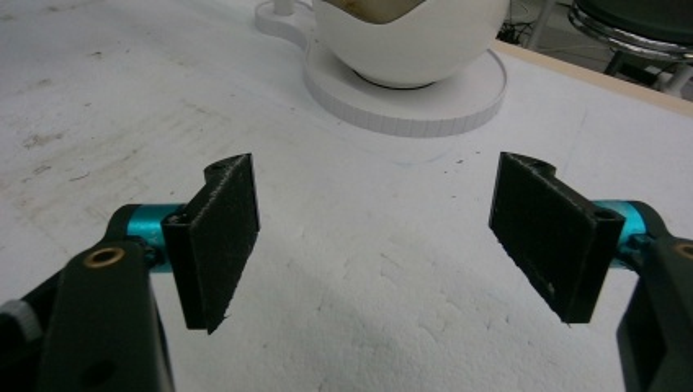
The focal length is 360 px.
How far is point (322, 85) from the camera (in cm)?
26.5
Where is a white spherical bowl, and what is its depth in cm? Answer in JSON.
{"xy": [406, 53], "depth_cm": 22.0}
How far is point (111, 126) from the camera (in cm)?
24.1
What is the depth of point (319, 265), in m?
0.178
